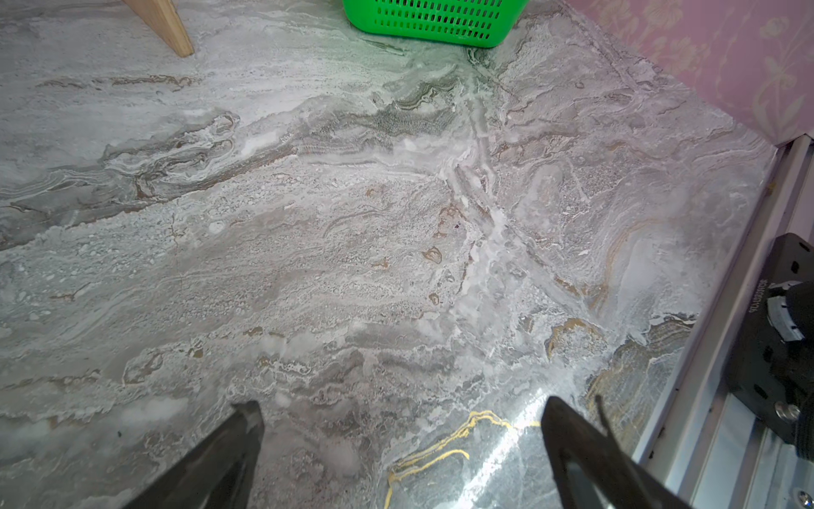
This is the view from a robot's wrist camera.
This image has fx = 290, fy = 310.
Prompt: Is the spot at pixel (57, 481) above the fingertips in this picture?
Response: no

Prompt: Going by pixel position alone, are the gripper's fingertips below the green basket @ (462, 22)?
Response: yes

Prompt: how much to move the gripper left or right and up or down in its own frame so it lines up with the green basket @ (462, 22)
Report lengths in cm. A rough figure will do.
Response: right by 7 cm; up by 16 cm

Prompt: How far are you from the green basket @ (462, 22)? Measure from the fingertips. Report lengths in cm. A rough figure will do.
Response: 38 cm

